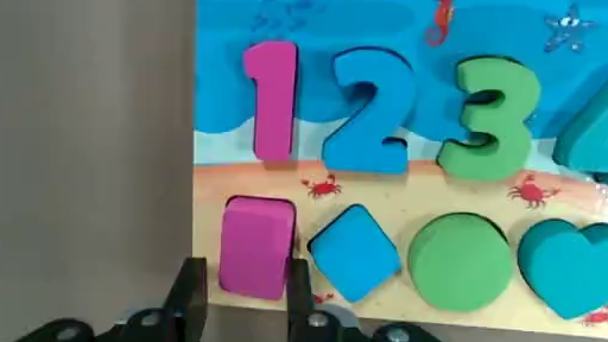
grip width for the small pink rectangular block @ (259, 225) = 2.3 centimetres.
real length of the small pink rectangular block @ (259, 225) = 3.3 centimetres.
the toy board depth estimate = 13.4 centimetres.
